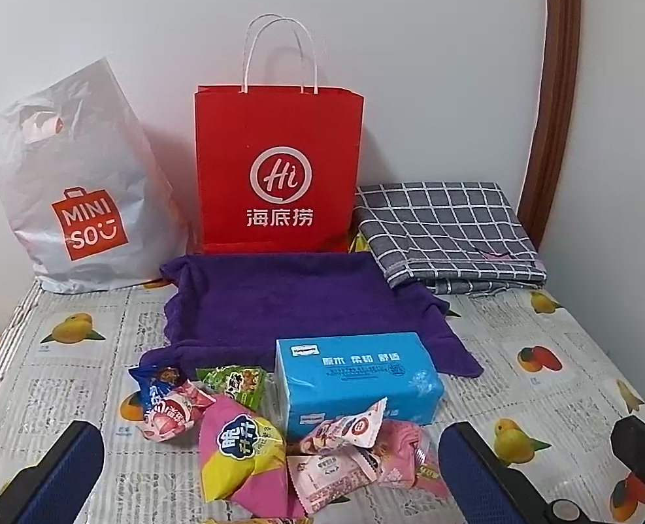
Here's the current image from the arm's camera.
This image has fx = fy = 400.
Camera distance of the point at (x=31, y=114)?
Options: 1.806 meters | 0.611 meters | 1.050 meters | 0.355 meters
0.355 meters
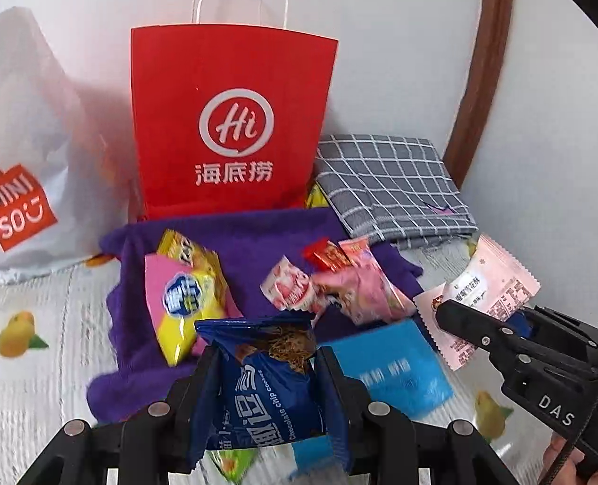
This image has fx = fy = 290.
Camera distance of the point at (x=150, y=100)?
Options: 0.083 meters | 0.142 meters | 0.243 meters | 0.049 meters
0.243 meters
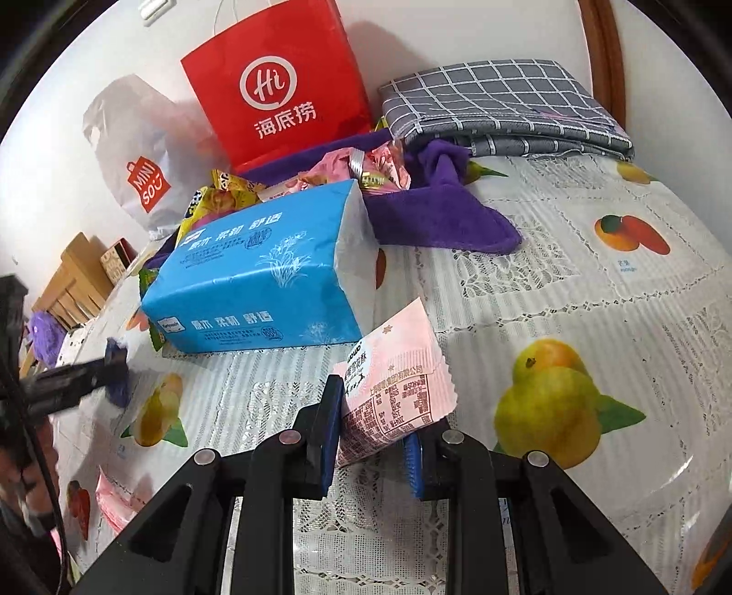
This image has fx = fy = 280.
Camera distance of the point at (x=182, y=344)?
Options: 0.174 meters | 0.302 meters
0.174 meters
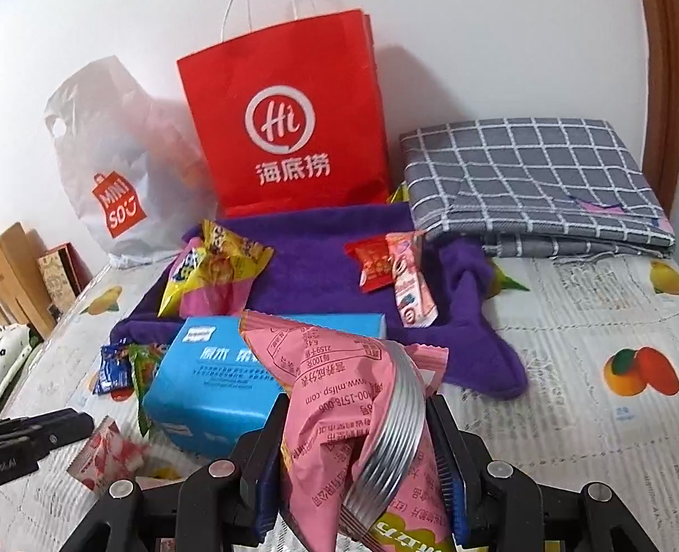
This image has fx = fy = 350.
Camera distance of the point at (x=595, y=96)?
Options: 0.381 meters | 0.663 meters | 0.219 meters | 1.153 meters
0.381 meters
